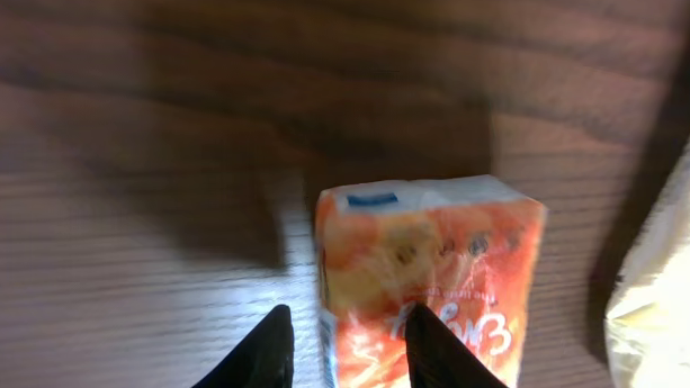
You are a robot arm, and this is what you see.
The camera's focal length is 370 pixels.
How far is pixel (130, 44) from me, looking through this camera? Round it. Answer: approx. 8 centimetres
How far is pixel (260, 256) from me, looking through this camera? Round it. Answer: approx. 10 centimetres
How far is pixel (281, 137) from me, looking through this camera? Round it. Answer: approx. 9 centimetres
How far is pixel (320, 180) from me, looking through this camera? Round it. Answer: approx. 10 centimetres
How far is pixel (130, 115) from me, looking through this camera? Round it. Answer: approx. 9 centimetres
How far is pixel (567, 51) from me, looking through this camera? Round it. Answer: approx. 10 centimetres
